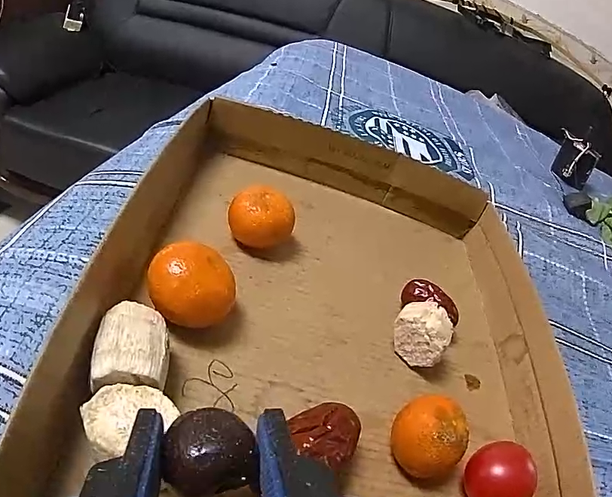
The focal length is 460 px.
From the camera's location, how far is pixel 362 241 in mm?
271

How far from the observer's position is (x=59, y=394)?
12.0 cm

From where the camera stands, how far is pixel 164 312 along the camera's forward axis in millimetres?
164

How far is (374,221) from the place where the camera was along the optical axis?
293 millimetres

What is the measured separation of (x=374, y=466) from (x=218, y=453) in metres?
0.08

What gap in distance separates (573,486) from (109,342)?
0.19m

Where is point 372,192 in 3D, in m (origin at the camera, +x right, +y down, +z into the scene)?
(0.045, -0.038, 0.308)

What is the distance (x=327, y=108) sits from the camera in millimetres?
453

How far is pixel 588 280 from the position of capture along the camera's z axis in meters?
0.34

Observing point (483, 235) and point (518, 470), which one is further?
point (483, 235)

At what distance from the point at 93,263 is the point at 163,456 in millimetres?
73

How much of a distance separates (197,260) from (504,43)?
4.795 ft

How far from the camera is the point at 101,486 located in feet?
0.25

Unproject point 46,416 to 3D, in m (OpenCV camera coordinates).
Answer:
(-0.073, 0.048, 0.111)

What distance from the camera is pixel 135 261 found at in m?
0.18

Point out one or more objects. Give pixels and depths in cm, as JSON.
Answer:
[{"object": "dark round fruit", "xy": [208, 452], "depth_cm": 10.1}, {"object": "cardboard tray", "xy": [540, 327], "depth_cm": 21.8}]

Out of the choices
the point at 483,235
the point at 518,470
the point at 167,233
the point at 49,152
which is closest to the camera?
the point at 518,470

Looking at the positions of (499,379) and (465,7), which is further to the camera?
(465,7)
